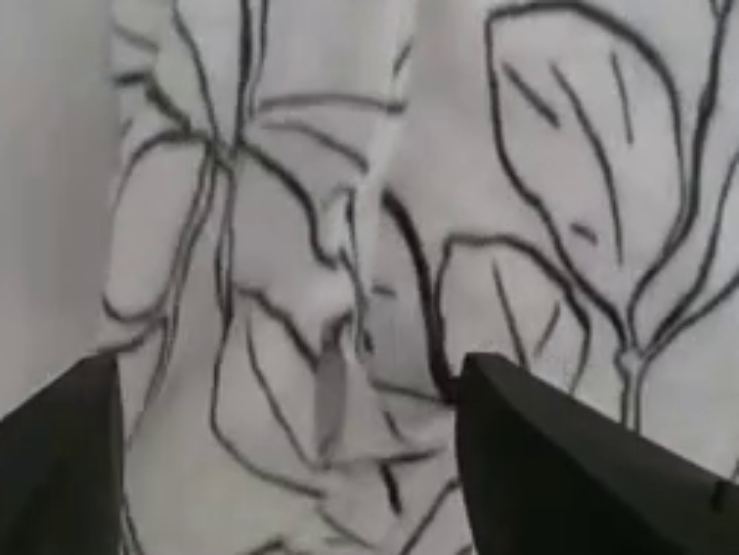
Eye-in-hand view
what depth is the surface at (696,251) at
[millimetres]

It's about 147 millimetres away.

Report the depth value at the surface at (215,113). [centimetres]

13 centimetres from the camera.

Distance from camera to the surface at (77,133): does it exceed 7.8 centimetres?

Yes.

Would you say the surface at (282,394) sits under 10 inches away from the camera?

Yes.

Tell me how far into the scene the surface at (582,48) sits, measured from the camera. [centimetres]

Depth: 14 centimetres.

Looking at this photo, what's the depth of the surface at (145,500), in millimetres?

Approximately 145 millimetres.

